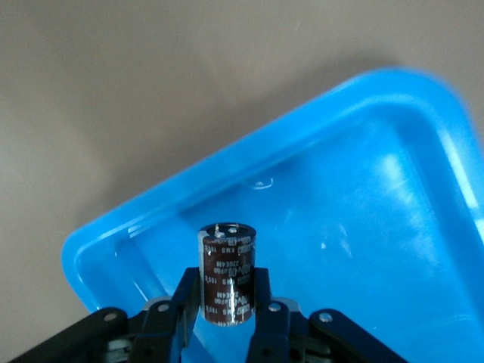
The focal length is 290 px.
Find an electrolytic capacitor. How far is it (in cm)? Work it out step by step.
Location: (226, 272)
Edge pixels: (227, 223), (227, 325)
Span in the image = 325 − 223 = 102 px
Actual span ≈ 5.1 cm
Depth = focal length × actual span ÷ span in the image = 290 × 5.1 ÷ 102 = 14.5 cm
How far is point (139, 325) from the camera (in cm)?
11.3
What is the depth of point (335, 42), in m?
0.154
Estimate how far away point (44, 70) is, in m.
0.197
